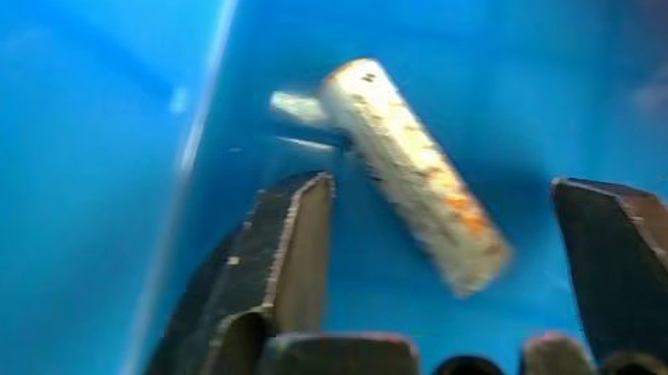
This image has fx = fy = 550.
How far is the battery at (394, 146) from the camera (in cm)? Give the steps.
Physical span ≈ 4.6 cm
Edge pixels: (340, 69), (489, 280)
Span in pixels = √((489 − 340)² + (280 − 69)²) = 258 px
Depth = focal length × physical span ÷ span in pixels = 550 × 4.6 ÷ 258 = 9.8 cm
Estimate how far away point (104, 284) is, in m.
0.079
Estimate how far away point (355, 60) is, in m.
0.111
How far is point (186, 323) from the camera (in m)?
0.066
